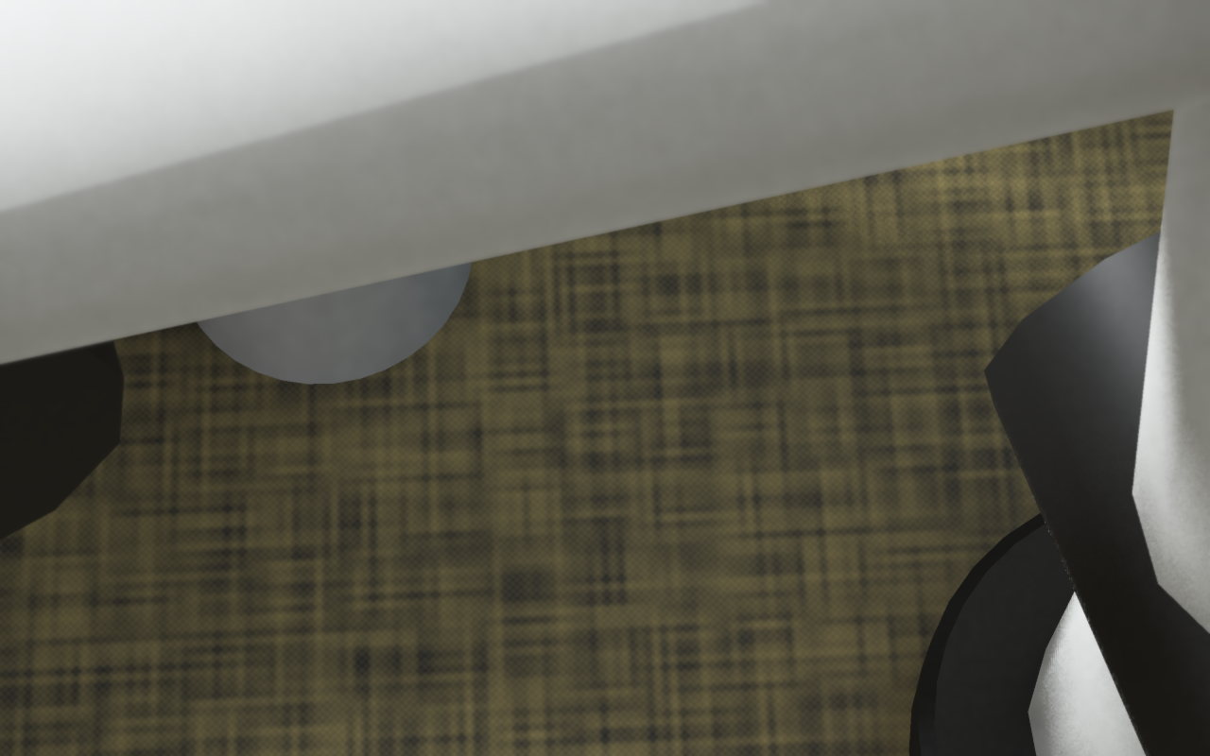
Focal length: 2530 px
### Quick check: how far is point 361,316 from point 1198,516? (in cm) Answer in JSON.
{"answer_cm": 33}

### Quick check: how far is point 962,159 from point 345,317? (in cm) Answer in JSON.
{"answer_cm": 20}

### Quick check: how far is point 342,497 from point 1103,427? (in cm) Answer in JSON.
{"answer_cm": 29}

